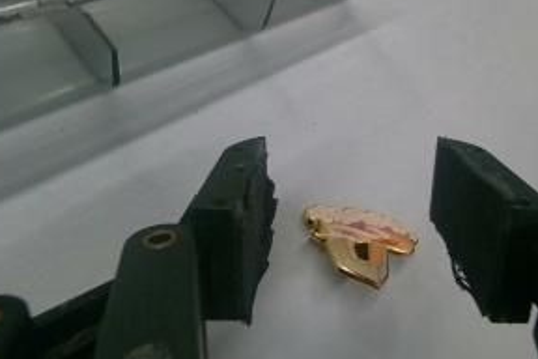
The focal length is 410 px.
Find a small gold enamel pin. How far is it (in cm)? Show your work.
Position in the image: (357, 234)
Edge pixels: (303, 214), (386, 256)
Apparent size = √((386 − 303)² + (256 − 214)²) = 93 px
Physical size ≈ 2.9 cm
Depth = focal length × physical size ÷ apparent size = 410 × 2.9 ÷ 93 = 12.8 cm
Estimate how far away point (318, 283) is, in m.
0.125
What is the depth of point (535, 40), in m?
0.238
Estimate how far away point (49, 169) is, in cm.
11.6
